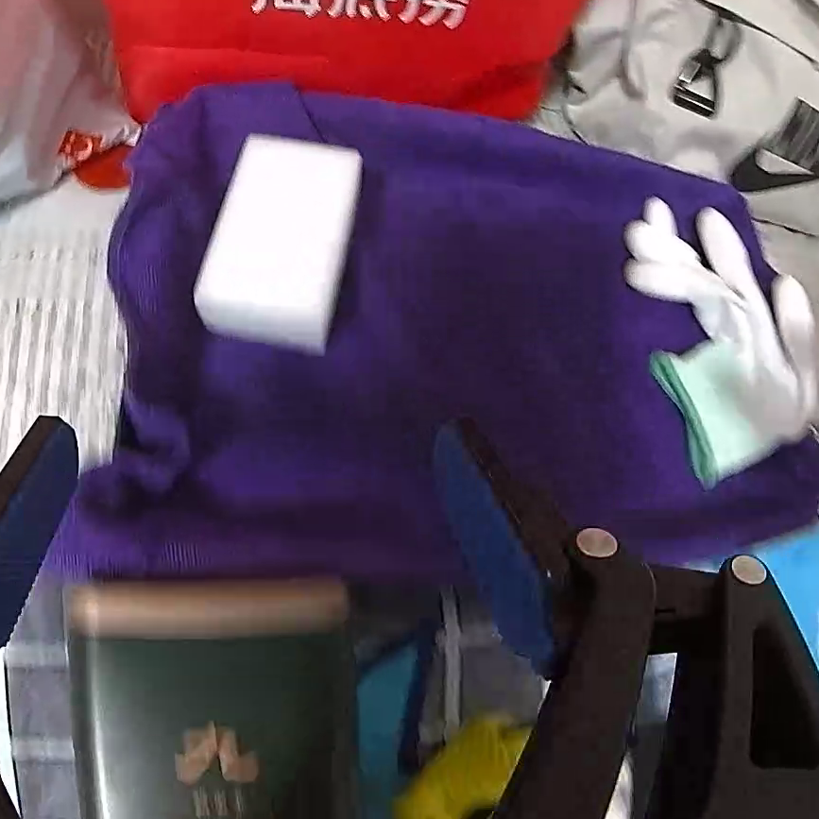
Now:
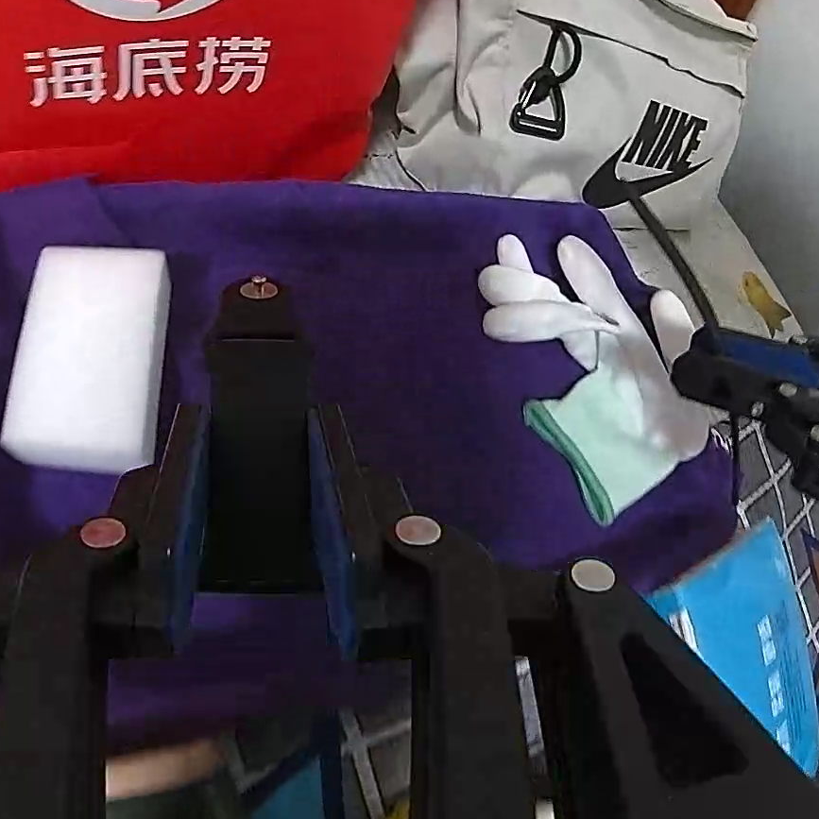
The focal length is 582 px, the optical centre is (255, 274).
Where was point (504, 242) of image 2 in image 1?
[652, 203]
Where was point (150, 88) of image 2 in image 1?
[361, 9]
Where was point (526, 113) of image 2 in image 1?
[685, 88]
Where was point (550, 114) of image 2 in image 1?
[705, 93]
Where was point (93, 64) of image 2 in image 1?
out of view
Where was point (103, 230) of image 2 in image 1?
[304, 129]
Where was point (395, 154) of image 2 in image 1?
[562, 109]
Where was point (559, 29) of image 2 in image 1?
[721, 15]
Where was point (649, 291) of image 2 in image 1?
[775, 275]
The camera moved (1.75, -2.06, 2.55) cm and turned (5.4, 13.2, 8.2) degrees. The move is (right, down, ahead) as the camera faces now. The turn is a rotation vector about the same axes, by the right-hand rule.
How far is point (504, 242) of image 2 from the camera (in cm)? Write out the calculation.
Same point in image 1: (652, 203)
Lens distortion: too large to triangulate
Estimated depth ≈ 29.2 cm
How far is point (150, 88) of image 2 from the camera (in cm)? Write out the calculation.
Same point in image 1: (361, 9)
Lens distortion: too large to triangulate
Estimated depth ≈ 22.2 cm
